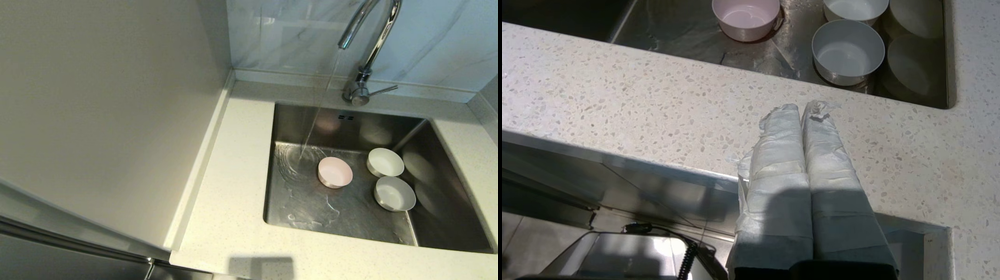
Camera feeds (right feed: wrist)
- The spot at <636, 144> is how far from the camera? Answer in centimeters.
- Close to 23.4 centimeters.
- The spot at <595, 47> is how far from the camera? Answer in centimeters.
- Close to 26.7 centimeters.
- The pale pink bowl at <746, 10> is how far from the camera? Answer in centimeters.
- Close to 56.4 centimeters.
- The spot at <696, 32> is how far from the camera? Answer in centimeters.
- Close to 54.9 centimeters.
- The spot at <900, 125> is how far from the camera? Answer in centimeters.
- Close to 23.8 centimeters.
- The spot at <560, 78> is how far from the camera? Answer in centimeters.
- Close to 25.5 centimeters.
